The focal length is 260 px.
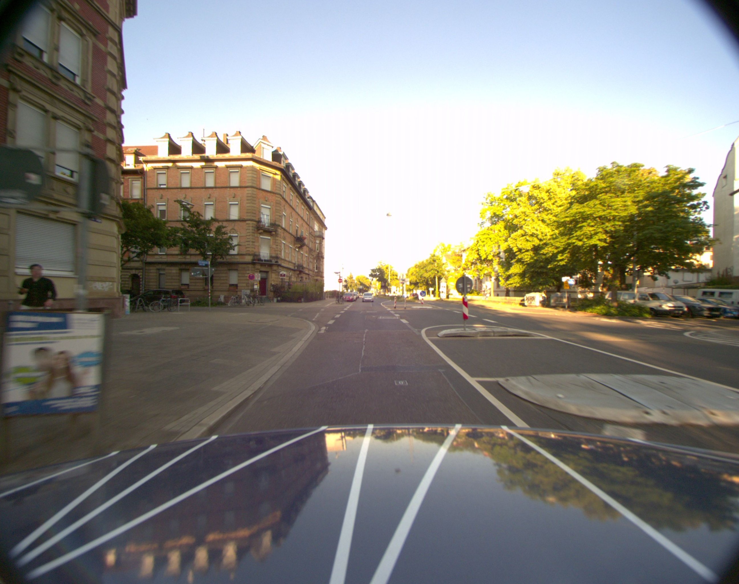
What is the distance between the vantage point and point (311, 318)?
50.9 ft

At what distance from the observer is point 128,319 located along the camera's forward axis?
39.1ft

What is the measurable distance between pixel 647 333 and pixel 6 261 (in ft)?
73.0

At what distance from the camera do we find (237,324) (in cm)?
1153

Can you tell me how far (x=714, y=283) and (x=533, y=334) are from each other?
146 ft

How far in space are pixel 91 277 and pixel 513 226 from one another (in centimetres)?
4598

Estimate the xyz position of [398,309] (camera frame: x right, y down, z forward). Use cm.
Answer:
(235, 125, 2188)

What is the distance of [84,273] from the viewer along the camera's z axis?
9864 mm

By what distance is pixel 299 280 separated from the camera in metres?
38.2

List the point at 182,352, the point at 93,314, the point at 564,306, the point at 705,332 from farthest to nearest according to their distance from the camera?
the point at 564,306 > the point at 705,332 > the point at 93,314 > the point at 182,352

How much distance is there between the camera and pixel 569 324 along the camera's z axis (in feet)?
41.1

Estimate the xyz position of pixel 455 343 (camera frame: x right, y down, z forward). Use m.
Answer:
(2.56, 1.47, 7.85)

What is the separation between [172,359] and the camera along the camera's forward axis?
224 inches

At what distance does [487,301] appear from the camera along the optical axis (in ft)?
142

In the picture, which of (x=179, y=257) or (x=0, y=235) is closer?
(x=0, y=235)

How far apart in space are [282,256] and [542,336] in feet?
92.3

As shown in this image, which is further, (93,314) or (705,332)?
(705,332)

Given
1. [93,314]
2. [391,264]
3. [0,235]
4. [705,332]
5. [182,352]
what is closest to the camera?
[182,352]

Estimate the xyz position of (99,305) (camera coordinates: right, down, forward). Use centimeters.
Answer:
(-1070, 43, 1024)

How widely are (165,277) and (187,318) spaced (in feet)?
69.3

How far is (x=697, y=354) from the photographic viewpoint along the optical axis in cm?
686

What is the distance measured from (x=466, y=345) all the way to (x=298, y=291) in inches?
1001
